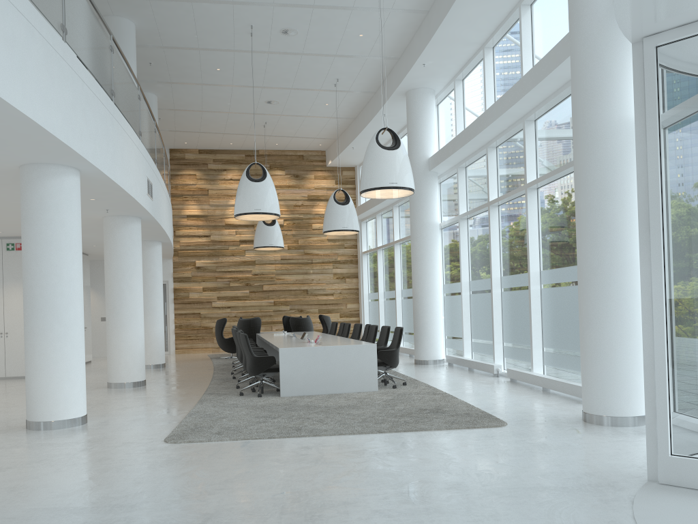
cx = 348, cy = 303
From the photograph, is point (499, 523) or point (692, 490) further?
point (692, 490)

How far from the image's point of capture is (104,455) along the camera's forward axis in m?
5.64

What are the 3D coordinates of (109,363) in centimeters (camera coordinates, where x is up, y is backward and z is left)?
(-107, -1089, 432)

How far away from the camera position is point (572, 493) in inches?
160

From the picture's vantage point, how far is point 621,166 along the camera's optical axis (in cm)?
619

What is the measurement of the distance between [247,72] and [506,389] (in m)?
9.23

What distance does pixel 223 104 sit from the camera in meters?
15.7

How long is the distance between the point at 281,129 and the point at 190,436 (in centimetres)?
1341

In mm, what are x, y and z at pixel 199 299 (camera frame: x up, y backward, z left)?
(155, -19808, 4903)

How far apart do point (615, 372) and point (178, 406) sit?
564 centimetres

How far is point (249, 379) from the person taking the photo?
10193 millimetres

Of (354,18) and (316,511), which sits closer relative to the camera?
(316,511)

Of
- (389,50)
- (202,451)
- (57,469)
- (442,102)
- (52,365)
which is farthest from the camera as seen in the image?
(442,102)

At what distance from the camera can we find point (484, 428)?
633cm

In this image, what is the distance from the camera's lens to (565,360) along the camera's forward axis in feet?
29.2

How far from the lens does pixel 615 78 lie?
6.20m

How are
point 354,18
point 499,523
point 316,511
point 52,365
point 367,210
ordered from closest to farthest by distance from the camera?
point 499,523, point 316,511, point 52,365, point 354,18, point 367,210

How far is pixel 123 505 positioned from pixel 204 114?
14.2m

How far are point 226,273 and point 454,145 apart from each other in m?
10.4

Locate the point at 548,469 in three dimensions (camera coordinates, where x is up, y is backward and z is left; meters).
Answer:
(-1.28, -4.69, -1.55)

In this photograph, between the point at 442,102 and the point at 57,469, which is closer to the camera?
the point at 57,469

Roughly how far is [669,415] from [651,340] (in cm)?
53

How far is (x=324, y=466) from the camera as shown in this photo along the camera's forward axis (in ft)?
16.4
